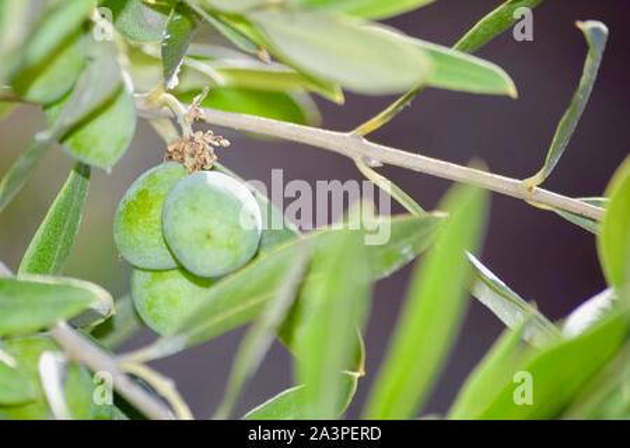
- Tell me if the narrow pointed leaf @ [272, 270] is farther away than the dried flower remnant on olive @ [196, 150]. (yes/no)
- No.
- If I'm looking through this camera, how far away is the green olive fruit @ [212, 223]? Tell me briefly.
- Somewhere near 285 mm.
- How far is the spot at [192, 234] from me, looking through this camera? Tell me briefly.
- The depth is 284 mm.
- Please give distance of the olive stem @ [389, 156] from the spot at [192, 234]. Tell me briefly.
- Straight line: 44 mm.
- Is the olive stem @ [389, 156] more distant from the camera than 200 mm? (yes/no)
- Yes.
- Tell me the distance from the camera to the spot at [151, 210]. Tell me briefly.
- Maybe 299 mm.
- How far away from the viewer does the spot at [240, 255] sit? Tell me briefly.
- 287 mm, roughly.
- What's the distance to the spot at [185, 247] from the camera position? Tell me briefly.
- 286 mm or so.
